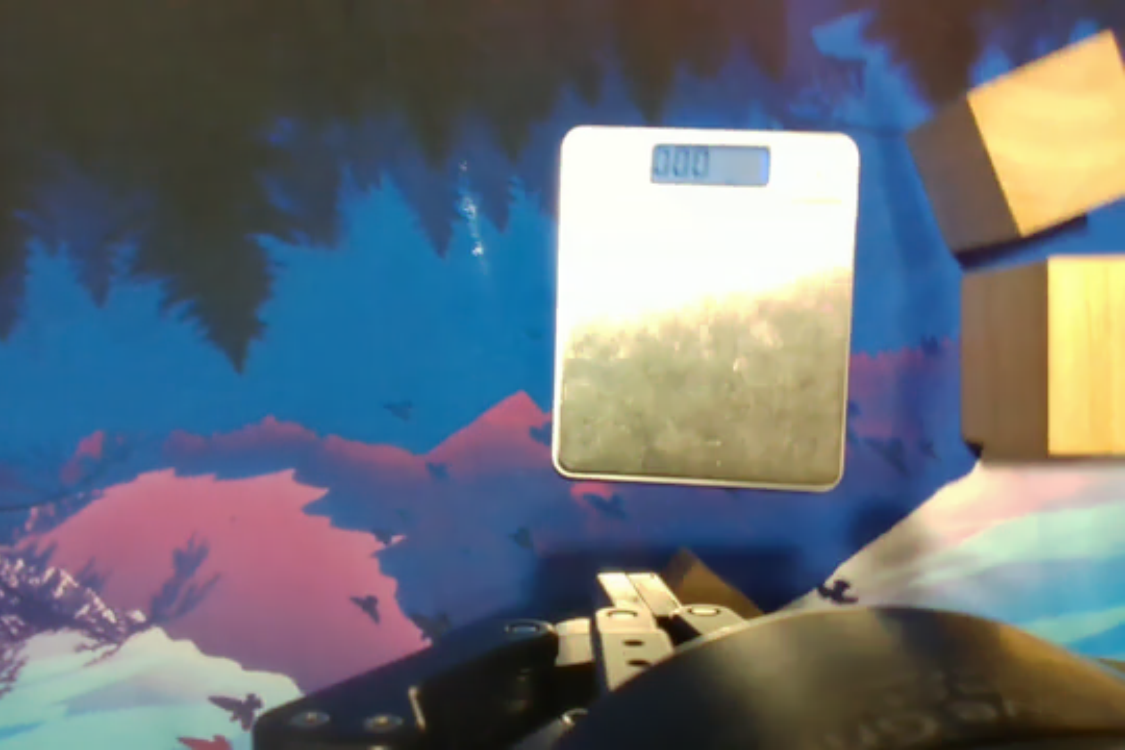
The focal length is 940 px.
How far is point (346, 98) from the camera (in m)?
0.36
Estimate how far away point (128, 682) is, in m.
0.36
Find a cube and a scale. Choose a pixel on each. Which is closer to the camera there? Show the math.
Cube: at (1021, 148), depth ≈ 30.0 cm
Scale: at (705, 211), depth ≈ 34.2 cm
Depths: 30.0 < 34.2
Answer: cube
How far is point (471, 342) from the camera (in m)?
0.36
